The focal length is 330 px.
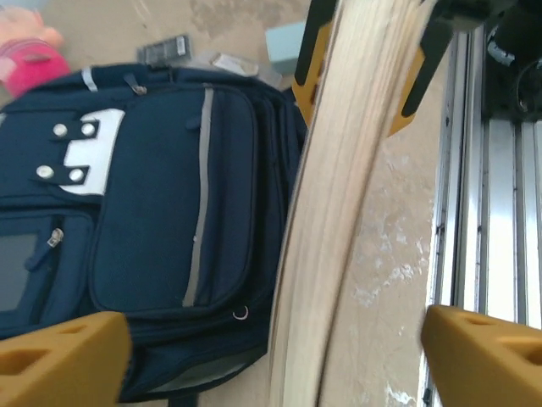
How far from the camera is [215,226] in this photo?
28.0 centimetres

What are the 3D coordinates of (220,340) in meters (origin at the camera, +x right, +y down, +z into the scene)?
(-0.037, 0.106, 0.256)

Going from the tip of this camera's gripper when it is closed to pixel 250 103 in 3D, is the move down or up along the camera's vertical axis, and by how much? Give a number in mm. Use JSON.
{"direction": "up", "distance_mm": 136}

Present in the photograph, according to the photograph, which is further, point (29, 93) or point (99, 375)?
point (29, 93)

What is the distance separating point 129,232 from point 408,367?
0.257 m

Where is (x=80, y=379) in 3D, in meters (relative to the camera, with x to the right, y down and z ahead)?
(-0.040, 0.037, 0.070)

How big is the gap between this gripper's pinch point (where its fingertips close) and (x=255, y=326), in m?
0.189

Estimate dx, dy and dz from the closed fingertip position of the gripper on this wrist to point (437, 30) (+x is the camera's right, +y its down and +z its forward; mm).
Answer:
(78, -116, 61)

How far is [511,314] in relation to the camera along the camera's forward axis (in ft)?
0.904

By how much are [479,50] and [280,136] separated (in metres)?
0.266

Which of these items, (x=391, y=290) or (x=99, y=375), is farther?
(x=391, y=290)

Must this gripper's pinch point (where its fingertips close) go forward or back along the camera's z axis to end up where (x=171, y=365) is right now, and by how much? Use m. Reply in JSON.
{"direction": "forward", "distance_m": 0.147}

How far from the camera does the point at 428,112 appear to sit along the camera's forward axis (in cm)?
37.3

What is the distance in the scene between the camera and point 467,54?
393mm

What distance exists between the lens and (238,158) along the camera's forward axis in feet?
1.026

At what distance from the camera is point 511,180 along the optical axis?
32.5 cm

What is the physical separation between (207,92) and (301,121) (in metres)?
0.108

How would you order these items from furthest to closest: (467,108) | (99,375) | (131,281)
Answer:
(467,108)
(131,281)
(99,375)

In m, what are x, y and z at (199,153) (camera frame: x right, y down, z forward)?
(-0.067, -0.049, 0.326)

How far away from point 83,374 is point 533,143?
421mm

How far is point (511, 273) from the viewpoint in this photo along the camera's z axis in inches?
11.38

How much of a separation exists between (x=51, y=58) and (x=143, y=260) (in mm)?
380

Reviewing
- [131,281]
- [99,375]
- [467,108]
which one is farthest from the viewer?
[467,108]

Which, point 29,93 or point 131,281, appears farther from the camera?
point 29,93

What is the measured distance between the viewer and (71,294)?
270mm

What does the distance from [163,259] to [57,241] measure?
12.2 cm

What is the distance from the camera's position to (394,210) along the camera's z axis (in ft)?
1.088
